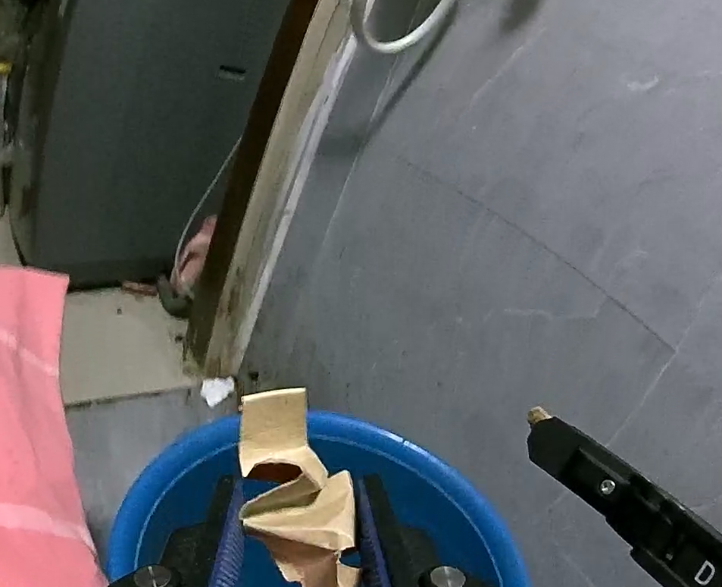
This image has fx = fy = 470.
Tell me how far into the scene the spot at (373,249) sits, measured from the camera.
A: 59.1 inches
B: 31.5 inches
B: 31.5 inches
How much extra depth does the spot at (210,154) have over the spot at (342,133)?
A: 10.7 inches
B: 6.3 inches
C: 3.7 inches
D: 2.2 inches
A: 10.7 inches
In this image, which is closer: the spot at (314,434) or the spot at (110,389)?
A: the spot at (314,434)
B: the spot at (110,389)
A: the spot at (314,434)
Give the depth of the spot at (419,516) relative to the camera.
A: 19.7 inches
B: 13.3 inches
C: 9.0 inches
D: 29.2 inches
B: 13.3 inches
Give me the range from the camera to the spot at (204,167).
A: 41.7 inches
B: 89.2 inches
A: 41.7 inches
